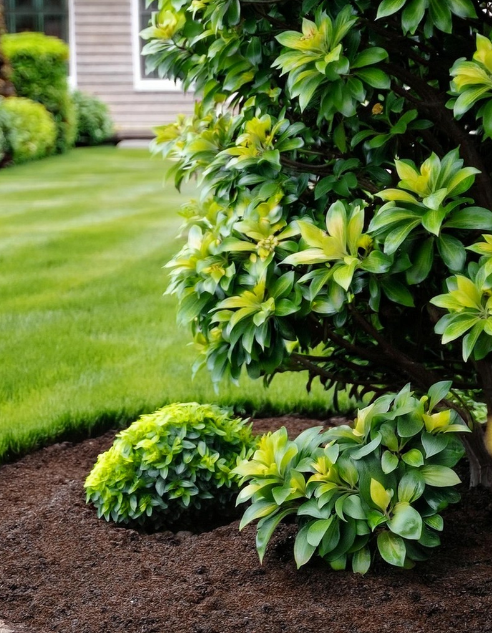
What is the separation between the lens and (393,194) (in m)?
2.18

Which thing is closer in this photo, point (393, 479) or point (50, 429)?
point (393, 479)

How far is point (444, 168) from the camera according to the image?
2206mm

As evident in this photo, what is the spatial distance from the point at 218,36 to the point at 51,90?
12.7 m

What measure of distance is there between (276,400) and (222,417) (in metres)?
1.00

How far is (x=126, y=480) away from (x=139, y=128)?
15629 millimetres

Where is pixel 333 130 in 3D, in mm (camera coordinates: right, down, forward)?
(247, -528, 2604)

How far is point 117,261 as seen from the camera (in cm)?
697

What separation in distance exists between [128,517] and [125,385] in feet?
4.30

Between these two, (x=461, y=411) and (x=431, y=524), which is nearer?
(x=431, y=524)

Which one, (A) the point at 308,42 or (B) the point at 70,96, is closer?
(A) the point at 308,42

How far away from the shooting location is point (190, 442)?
3091mm

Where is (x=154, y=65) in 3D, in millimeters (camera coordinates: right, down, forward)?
(-305, -841, 3074)

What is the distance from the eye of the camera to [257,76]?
267 cm

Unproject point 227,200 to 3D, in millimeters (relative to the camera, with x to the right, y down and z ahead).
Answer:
(-55, -342, 2712)

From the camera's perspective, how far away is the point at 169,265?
2.83 meters

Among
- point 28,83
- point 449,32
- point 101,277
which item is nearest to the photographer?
point 449,32

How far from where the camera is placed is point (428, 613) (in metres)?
2.36

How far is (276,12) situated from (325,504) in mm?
1410

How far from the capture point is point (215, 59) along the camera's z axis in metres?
2.69

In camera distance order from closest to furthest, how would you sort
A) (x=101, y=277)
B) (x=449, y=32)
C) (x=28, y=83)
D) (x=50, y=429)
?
(x=449, y=32) → (x=50, y=429) → (x=101, y=277) → (x=28, y=83)

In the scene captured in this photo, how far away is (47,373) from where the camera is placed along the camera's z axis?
4427mm

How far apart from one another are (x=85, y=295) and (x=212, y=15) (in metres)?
3.59
